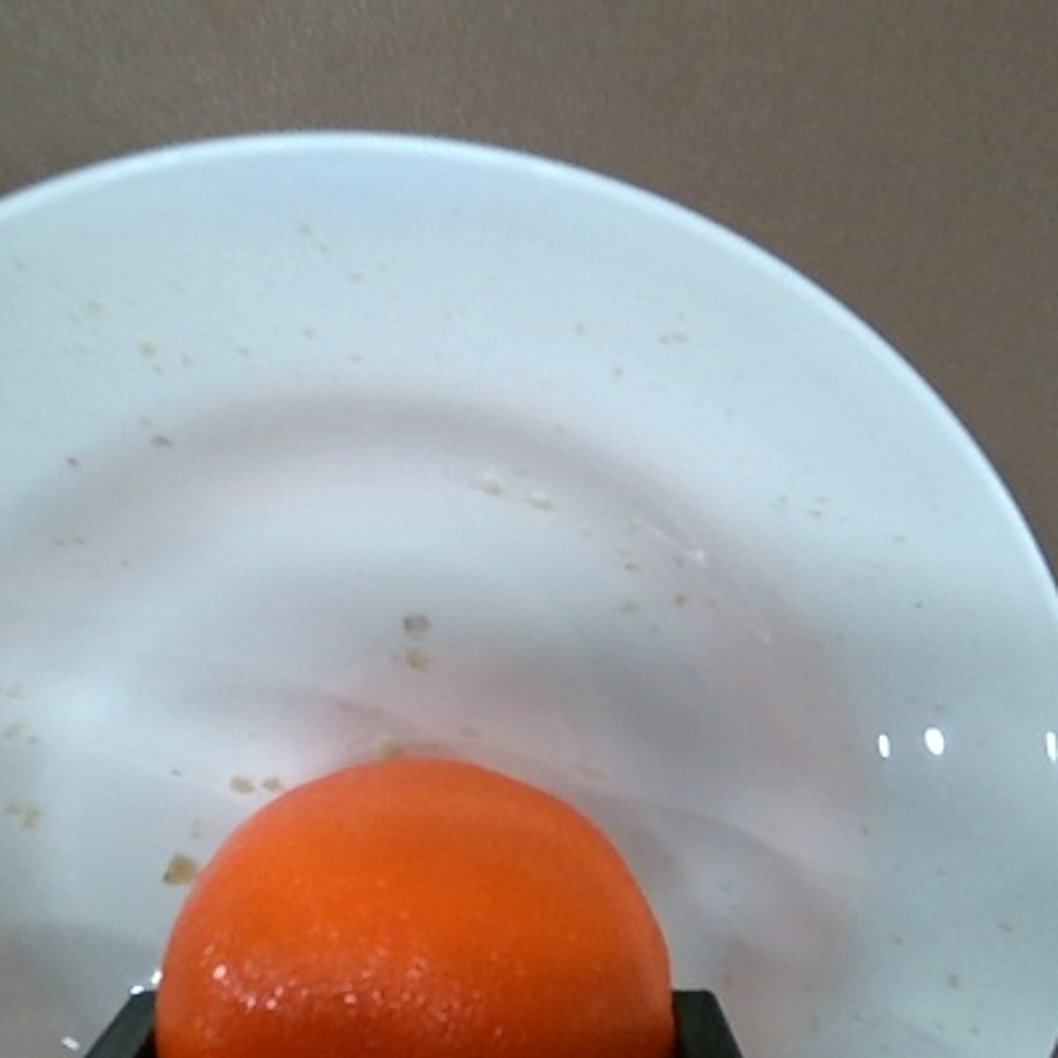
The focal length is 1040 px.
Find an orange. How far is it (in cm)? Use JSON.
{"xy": [417, 1027], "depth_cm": 12.1}
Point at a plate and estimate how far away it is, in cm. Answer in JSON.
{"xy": [227, 470], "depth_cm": 16.1}
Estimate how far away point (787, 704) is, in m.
0.172
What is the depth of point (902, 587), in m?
0.157
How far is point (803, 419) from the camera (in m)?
0.148
